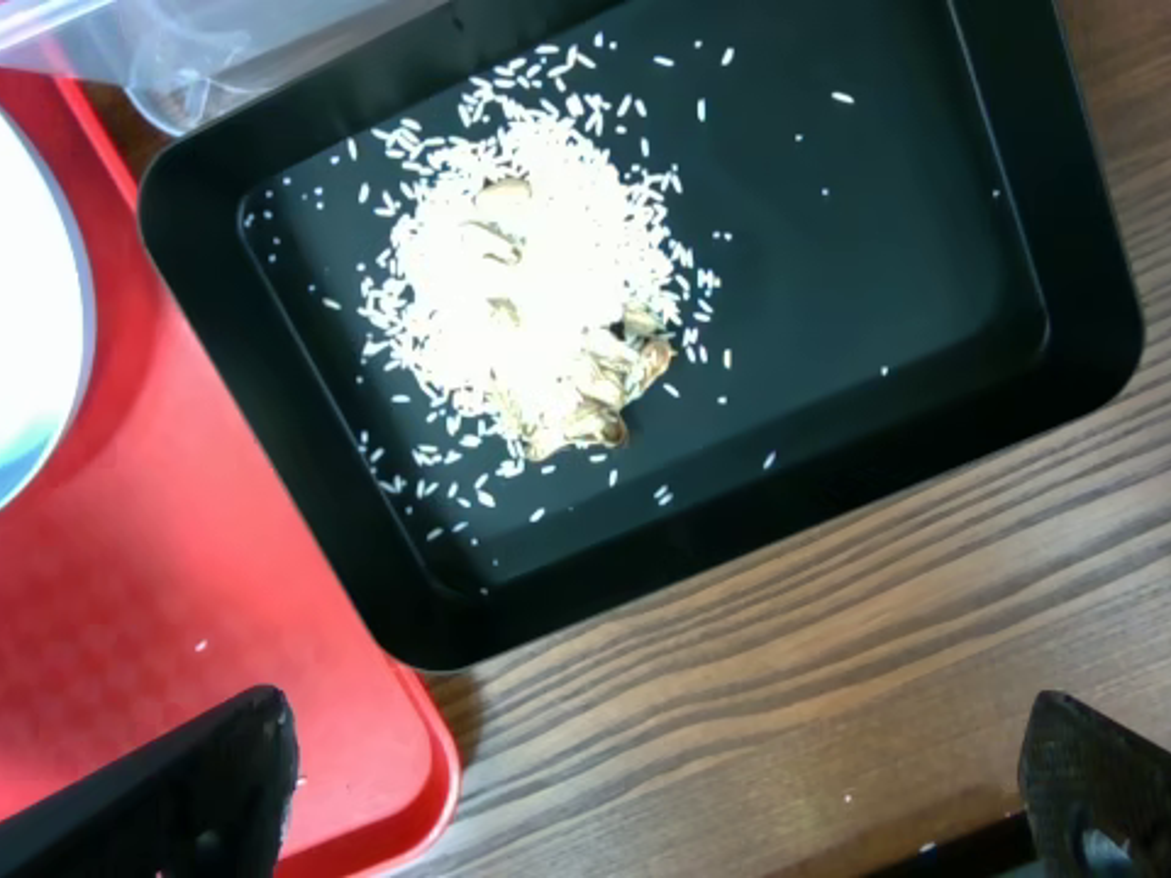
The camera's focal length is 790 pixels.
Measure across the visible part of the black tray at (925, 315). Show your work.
True size ≈ 27.0 cm
Edge pixels: (250, 420), (1075, 83)
Apparent size = √((1075 - 250)² + (420 - 83)²) = 891 px
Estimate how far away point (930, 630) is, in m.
0.31
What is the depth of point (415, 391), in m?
0.28
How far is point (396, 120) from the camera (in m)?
0.26
